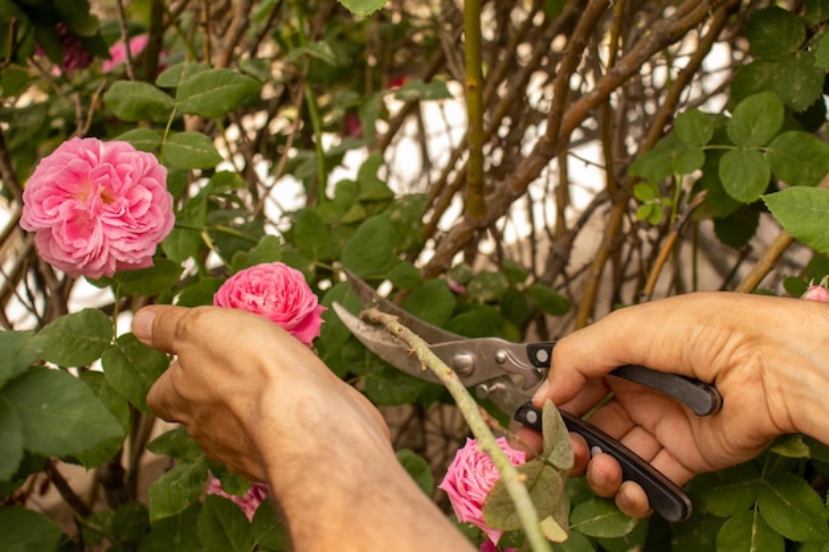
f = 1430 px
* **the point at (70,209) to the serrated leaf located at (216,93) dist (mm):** 138
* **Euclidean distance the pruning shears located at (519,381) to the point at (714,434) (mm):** 106
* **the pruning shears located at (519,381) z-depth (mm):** 753
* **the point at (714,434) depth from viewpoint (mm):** 706
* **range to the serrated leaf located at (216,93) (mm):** 765
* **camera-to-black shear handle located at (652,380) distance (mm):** 699
